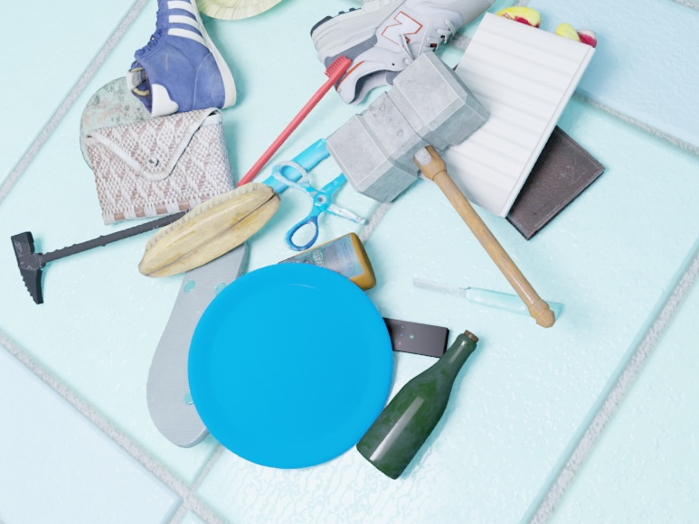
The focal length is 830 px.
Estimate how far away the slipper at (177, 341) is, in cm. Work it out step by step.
Edge pixels: (238, 247), (191, 447)
Physical size across the view ≈ 24.5 cm
Size in the image = √((238 − 191)² + (447 − 247)²) = 205 px
Depth = focal length × physical size / size in the image = 830 × 24.5 / 205 = 99.2 cm
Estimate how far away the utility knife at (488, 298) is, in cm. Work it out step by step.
Edge pixels: (413, 284), (561, 312)
Physical size across the view ≈ 16.7 cm
Size in the image = √((561 − 413)² + (312 − 284)²) = 151 px
Depth = focal length × physical size / size in the image = 830 × 16.7 / 151 = 91.8 cm
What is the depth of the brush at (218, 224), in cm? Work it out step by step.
Edge pixels: (139, 270), (276, 193)
Physical size across the view ≈ 18.8 cm
Size in the image = √((276 − 139)² + (270 − 193)²) = 157 px
Depth = focal length × physical size / size in the image = 830 × 18.8 / 157 = 99.4 cm
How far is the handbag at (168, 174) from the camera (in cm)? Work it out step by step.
Edge pixels: (94, 178), (227, 152)
Physical size across the view ≈ 17.0 cm
Size in the image = √((227 − 94)² + (178 − 152)²) = 136 px
Depth = focal length × physical size / size in the image = 830 × 17.0 / 136 = 103.8 cm
